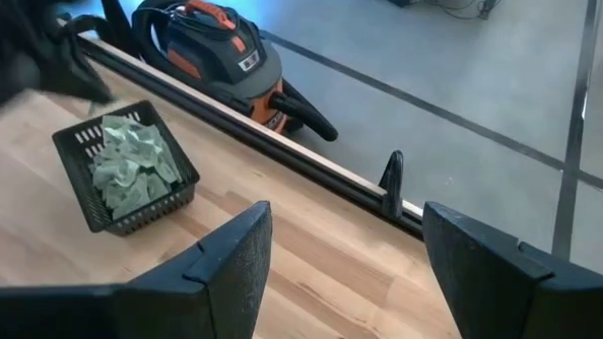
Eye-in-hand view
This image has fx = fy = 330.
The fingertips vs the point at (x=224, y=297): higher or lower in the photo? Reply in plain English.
The fingertips are higher in the photo.

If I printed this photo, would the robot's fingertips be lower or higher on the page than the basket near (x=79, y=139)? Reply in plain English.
In the photo, the robot's fingertips appear lower than the basket near (x=79, y=139).

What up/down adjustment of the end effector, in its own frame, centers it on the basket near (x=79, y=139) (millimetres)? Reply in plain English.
The up/down move of the end effector in its own frame that lines it up with the basket near (x=79, y=139) is 64 millimetres down.

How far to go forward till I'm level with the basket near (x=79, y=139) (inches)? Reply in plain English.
The forward offset of the basket near (x=79, y=139) from the gripper's fingertips along the approach axis is 11.1 inches.

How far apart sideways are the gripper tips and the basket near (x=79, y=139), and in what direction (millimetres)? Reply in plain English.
The lateral offset of the basket near (x=79, y=139) from the gripper fingertips is 304 millimetres to the left.

